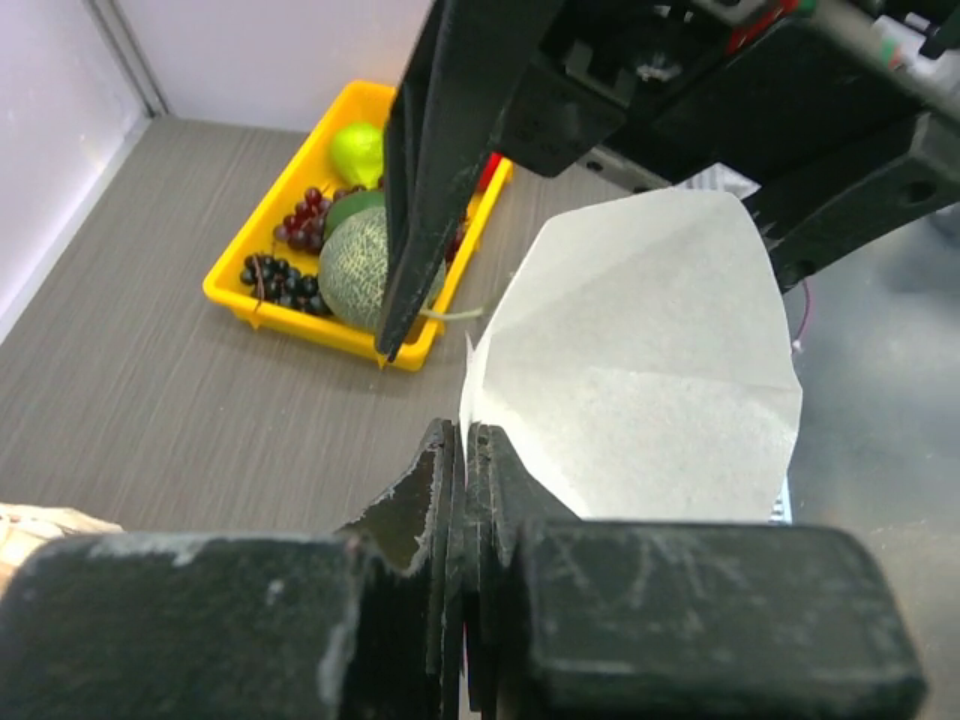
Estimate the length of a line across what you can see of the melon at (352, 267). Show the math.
Actual span ≈ 10.1 cm
Opposite edges: (348, 324), (357, 213)
Span in pixels = √((357 - 348)² + (324 - 213)²) = 111 px
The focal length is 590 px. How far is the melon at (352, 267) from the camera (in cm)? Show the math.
Distance = focal length · actual span / span in pixels = 590 · 10.1 / 111 = 53.7 cm
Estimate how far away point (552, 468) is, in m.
0.158
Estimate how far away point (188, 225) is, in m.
0.723
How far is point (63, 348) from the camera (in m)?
0.631
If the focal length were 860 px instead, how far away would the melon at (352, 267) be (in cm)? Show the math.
Distance = focal length · actual span / span in pixels = 860 · 10.1 / 111 = 78.3 cm
